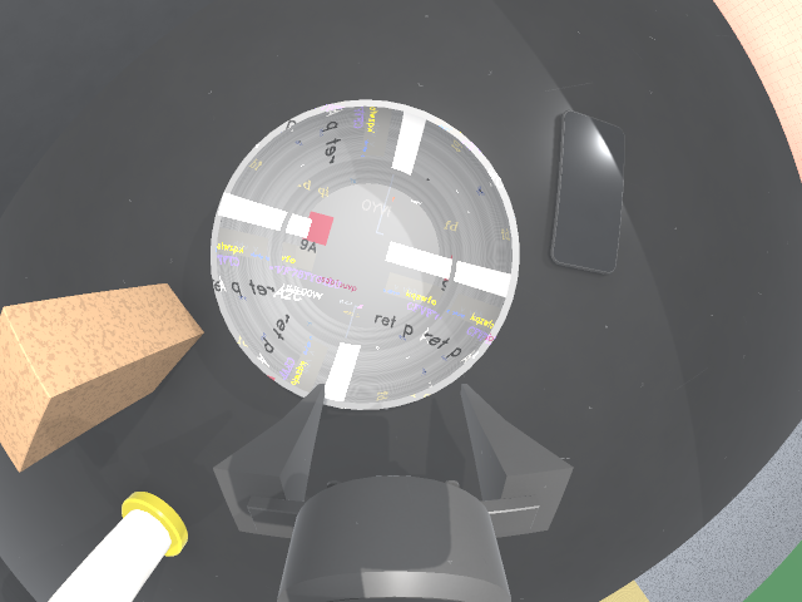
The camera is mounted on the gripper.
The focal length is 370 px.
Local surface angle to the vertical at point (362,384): 28°
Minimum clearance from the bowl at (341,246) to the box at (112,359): 5.8cm
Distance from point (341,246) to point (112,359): 19.0cm
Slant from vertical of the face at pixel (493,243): 29°
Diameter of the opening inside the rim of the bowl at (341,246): 19.8cm
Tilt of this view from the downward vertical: 6°
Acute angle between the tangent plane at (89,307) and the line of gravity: 0°
